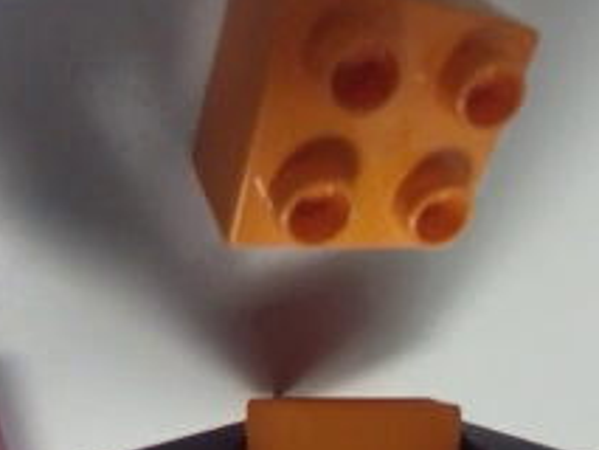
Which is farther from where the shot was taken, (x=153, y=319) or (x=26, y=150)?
(x=153, y=319)

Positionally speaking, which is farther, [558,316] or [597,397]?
[597,397]

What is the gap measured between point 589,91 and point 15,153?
9.1 centimetres

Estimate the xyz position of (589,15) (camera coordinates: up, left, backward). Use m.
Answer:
(0.035, -0.046, -0.092)

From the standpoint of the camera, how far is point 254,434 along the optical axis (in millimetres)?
93

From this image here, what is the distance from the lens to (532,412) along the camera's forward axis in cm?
16.7

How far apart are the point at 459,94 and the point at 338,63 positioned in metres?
0.015

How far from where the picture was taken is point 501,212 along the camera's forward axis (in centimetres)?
11.2

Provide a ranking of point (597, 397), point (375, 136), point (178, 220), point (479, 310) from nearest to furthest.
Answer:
point (375, 136) → point (178, 220) → point (479, 310) → point (597, 397)

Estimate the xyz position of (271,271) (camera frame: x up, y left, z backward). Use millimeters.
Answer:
(-7, 4, -102)

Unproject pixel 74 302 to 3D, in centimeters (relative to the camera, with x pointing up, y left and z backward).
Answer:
(-1.1, 3.4, -9.2)

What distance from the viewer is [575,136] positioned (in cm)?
10.7

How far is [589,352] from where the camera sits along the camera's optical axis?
0.159 m

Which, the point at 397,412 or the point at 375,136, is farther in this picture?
the point at 397,412

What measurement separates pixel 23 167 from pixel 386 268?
0.063m

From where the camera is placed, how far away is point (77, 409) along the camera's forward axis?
0.105 m

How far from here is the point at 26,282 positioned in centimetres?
8.6

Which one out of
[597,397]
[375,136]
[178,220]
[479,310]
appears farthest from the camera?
[597,397]

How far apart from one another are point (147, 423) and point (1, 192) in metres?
0.056

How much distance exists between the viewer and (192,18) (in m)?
0.073

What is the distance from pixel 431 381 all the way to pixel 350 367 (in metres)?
0.024

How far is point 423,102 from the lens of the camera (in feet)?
0.227

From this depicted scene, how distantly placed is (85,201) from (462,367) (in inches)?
3.65
